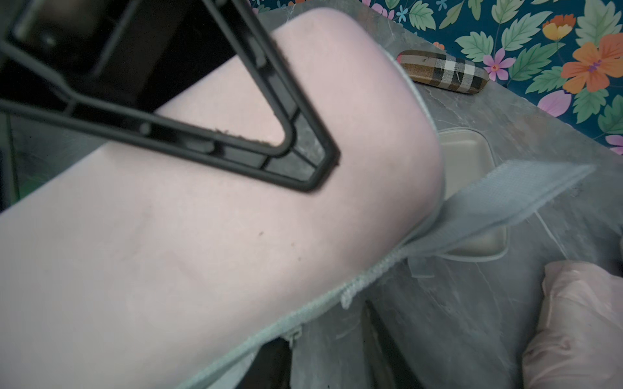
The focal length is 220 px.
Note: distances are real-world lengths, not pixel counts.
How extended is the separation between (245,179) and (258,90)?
0.026 meters

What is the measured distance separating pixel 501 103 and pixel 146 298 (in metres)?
0.538

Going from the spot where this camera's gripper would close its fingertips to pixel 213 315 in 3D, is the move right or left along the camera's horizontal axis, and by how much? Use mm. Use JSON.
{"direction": "left", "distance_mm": 33}

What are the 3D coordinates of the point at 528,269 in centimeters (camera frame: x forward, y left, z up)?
(24.4, -23.2, -8.4)

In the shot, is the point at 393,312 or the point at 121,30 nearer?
the point at 121,30

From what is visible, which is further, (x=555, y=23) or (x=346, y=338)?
(x=555, y=23)

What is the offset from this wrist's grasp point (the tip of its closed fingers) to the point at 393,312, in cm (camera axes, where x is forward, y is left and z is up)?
(11.9, -7.0, -6.2)

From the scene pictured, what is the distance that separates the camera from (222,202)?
2.61 inches

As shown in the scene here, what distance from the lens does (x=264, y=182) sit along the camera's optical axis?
0.218 ft

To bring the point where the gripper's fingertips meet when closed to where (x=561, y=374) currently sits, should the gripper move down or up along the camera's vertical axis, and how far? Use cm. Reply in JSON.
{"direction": "down", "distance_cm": 8.7}

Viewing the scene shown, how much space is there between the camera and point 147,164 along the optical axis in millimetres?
67

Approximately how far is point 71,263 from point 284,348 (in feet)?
0.238

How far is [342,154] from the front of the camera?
6.6cm

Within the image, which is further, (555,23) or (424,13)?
(424,13)

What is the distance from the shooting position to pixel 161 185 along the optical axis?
0.067 m

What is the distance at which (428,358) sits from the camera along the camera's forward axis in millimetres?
197

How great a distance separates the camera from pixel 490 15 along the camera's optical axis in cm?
40.1

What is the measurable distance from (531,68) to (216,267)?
1.860 ft

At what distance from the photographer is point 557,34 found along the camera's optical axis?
34.8 centimetres

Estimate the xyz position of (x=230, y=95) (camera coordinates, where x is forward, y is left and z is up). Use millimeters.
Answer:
(67, 28, 27)

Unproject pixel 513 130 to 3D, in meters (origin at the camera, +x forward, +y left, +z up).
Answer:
(0.364, -0.320, 0.092)

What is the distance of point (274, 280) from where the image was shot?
64 mm

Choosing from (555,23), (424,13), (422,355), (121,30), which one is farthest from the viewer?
(424,13)

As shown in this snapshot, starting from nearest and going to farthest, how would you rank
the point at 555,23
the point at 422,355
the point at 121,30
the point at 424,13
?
the point at 121,30, the point at 422,355, the point at 555,23, the point at 424,13

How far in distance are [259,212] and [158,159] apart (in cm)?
3.5

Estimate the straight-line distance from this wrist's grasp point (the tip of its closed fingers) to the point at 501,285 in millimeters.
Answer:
240
